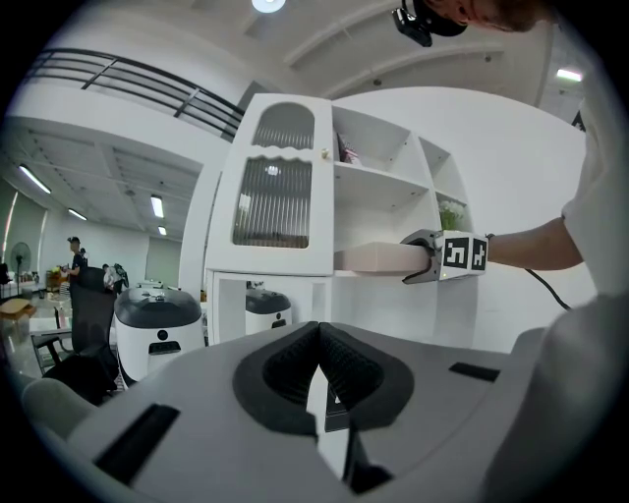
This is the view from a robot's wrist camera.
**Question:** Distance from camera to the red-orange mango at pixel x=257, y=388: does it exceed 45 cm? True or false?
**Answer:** Not in frame

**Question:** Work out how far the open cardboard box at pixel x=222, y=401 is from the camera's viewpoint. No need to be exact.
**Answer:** Not in this picture

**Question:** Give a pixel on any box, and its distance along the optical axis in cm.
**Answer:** x=378, y=257, 27 cm

